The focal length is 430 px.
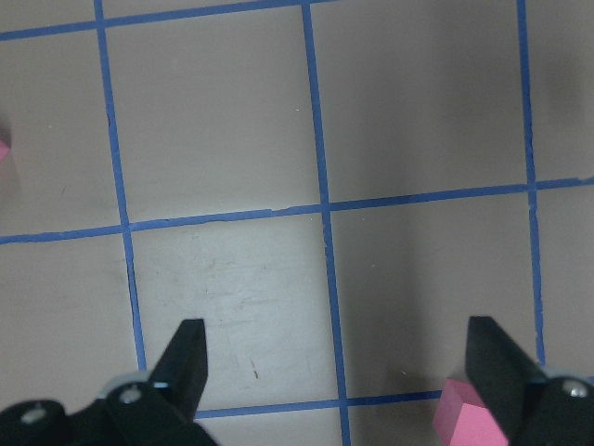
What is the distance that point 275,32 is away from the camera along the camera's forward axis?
0.498 m

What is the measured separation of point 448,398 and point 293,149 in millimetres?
338

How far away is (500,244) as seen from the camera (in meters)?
0.501

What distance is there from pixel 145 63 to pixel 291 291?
1.040 ft

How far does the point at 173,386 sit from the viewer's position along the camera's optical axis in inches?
4.08

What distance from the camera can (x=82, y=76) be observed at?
504mm

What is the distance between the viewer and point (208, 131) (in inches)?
19.83

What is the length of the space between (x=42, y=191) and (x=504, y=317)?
1.851 ft

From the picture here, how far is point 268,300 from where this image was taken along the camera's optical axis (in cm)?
51.0

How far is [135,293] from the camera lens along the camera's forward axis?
51.2cm

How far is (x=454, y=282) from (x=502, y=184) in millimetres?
127

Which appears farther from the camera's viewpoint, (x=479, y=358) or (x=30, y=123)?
(x=30, y=123)

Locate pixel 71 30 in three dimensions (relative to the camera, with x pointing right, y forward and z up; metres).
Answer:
(-0.266, 0.502, 0.227)

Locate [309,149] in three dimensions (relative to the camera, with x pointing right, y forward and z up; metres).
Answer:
(0.012, 0.502, 0.088)

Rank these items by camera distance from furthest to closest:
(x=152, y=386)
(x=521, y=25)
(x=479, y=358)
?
(x=521, y=25), (x=479, y=358), (x=152, y=386)

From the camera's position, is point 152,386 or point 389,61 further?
point 389,61

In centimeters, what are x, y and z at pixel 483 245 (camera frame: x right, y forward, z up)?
(21.4, 50.1, -2.5)

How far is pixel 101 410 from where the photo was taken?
0.097 metres

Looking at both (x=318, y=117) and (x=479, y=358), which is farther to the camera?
(x=318, y=117)

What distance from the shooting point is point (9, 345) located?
20.35 inches

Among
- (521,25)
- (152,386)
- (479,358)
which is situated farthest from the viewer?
(521,25)

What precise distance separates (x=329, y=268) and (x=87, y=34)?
0.394 meters

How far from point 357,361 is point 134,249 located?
0.296 meters
